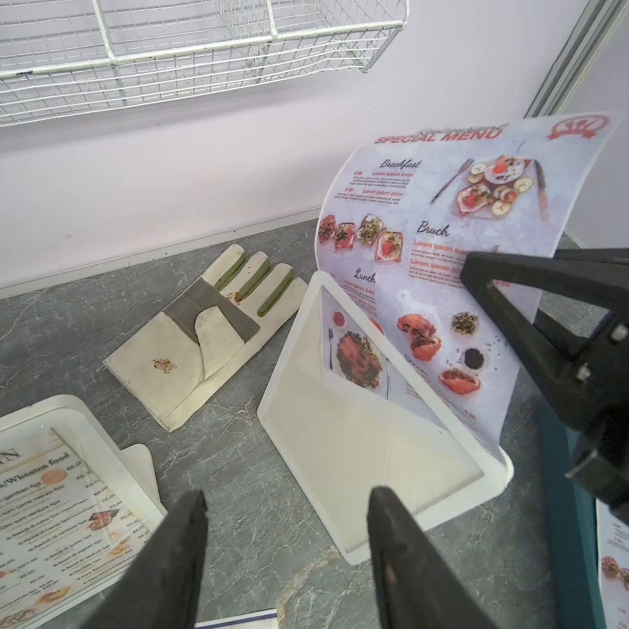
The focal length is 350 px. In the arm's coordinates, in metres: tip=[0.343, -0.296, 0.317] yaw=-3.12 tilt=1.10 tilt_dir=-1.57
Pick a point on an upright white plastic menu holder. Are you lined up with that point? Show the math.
Upright white plastic menu holder: at (371, 441)
Where the gripper would land if lowered straight down: (267, 565)
Error right in the image ≈ 0.074 m
Error up in the image ≈ 0.066 m
Image right, in the arm's axes = (cos(yaw), sin(yaw)) = (cos(-3.12), sin(-3.12)) = (-1.000, -0.022)
Image up, in the arm's axes = (-sin(yaw), cos(yaw)) = (0.022, -1.000)
Move = error right × image right + error up × image up = 0.074 × (-1.000, -0.022) + 0.066 × (0.022, -1.000) = (-0.073, -0.068) m
New position = tip + move = (0.343, -0.296) + (-0.073, -0.068) = (0.270, -0.364) m
Length of the move = √((-0.073)² + (-0.068)²) = 0.100 m
Lined up (within 0.02 m)? 0.100 ≥ 0.02, so no
